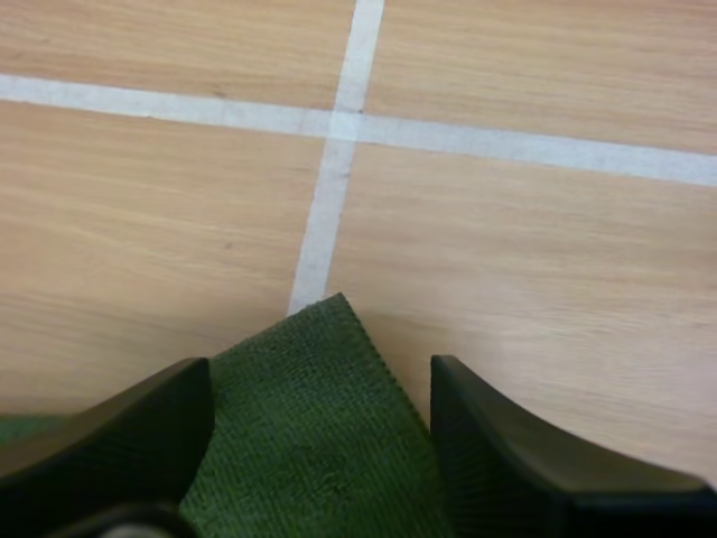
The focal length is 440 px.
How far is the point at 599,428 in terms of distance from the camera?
0.465 ft

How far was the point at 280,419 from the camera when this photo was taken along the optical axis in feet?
0.385

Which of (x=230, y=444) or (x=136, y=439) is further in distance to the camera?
(x=230, y=444)

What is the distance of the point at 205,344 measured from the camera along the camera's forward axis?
15.8cm

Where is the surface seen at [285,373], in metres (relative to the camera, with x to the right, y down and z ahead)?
(-0.023, 0.030, 0.121)

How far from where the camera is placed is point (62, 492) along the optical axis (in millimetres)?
64

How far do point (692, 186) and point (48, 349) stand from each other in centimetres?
24.5

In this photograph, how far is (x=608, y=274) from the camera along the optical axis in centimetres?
15.1

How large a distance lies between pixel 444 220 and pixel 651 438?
0.099 m

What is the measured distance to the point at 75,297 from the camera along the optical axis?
0.166 meters

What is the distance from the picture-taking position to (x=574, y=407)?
144 millimetres

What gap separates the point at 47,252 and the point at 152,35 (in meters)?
0.102

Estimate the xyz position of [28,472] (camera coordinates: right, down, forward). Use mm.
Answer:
(-47, 29, 60)

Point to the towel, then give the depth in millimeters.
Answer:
(325, 415), 115 millimeters

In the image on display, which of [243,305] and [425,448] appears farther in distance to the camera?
[243,305]

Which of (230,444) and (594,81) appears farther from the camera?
(594,81)

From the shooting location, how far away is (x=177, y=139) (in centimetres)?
17.6

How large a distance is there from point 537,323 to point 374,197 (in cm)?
7.3
